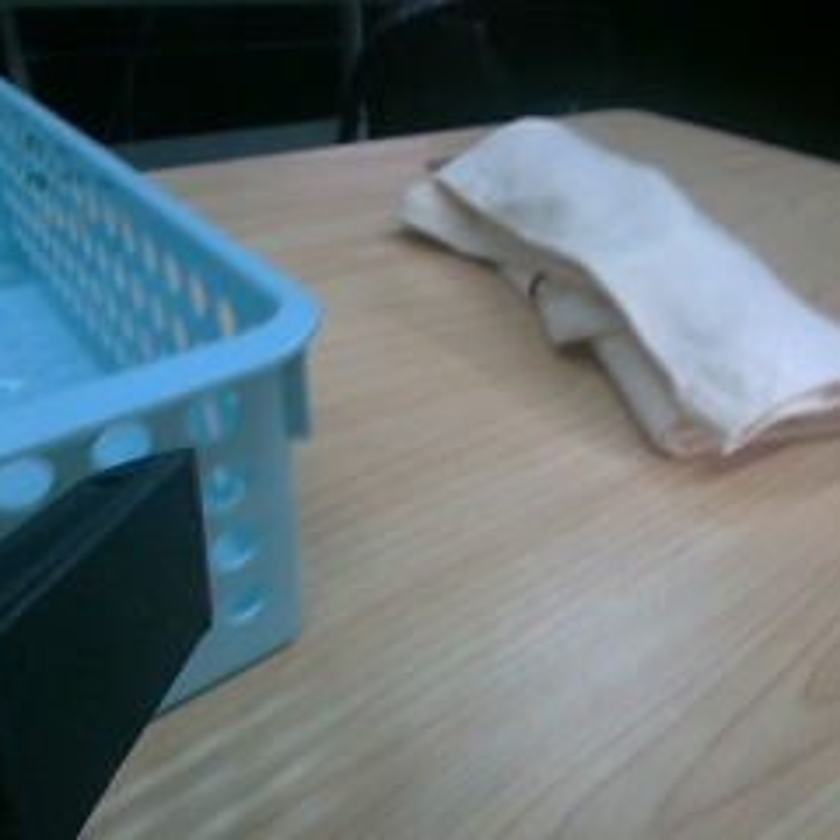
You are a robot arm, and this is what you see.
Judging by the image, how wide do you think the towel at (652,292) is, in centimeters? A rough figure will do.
My estimate is 7 cm.
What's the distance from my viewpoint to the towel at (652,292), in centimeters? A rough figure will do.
Maybe 25 cm.
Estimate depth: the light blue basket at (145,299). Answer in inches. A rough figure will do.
Estimated at 8 in.
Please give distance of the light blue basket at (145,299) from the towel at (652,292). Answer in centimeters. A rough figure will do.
~16 cm
